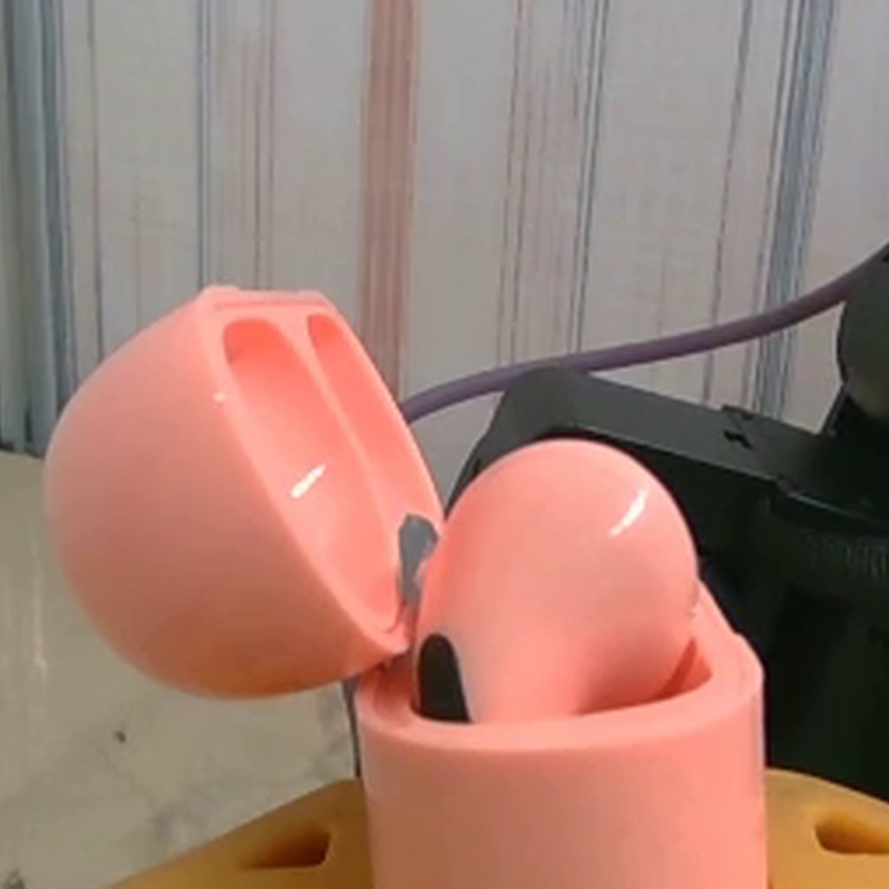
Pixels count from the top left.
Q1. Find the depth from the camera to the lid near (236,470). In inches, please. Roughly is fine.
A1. 3 inches

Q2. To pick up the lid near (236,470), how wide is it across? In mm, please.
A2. 22 millimetres

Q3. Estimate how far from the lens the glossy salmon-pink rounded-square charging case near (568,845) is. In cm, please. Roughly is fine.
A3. 6 centimetres

